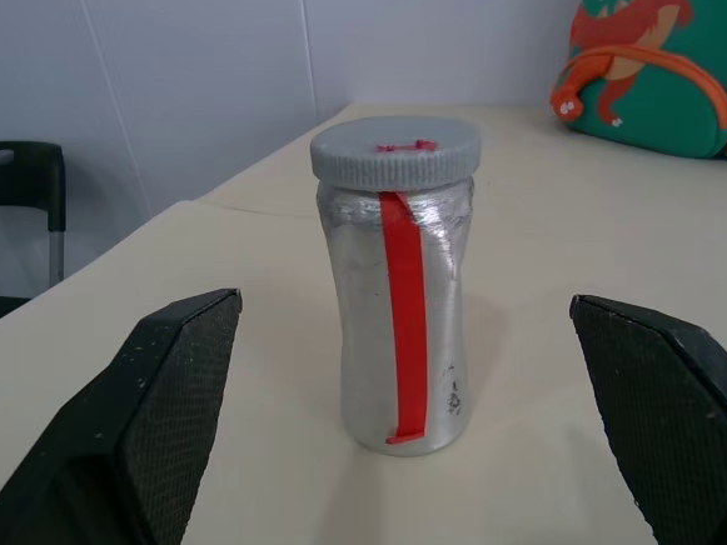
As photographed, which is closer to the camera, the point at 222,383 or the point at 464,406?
the point at 222,383

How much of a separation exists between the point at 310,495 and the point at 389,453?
30mm

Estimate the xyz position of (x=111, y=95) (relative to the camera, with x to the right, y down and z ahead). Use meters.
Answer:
(-0.417, -0.294, 0.823)

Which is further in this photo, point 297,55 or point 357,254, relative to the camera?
point 297,55

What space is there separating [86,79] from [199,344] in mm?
917

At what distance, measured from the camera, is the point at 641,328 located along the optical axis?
0.08 metres

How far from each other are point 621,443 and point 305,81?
0.77 meters

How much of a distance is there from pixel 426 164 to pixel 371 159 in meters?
0.01

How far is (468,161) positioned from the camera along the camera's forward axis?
0.13 meters

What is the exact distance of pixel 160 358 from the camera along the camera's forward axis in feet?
0.23

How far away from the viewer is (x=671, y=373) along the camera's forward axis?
70mm

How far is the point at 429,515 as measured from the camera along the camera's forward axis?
146 mm

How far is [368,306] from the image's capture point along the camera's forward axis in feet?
0.47

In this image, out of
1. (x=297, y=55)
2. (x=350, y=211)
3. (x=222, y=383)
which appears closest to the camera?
(x=222, y=383)

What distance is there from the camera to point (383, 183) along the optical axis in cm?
12.6

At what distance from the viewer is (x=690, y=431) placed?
0.07 metres

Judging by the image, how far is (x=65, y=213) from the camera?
844 mm

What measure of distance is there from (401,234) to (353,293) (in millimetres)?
24

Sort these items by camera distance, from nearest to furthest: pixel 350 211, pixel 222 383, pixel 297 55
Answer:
pixel 222 383
pixel 350 211
pixel 297 55

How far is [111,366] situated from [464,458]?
0.13 metres

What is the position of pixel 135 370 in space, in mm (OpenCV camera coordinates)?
(-31, 13, 67)

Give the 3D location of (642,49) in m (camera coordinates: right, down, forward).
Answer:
(0.255, -0.205, 0.444)

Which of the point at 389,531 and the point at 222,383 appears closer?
the point at 222,383
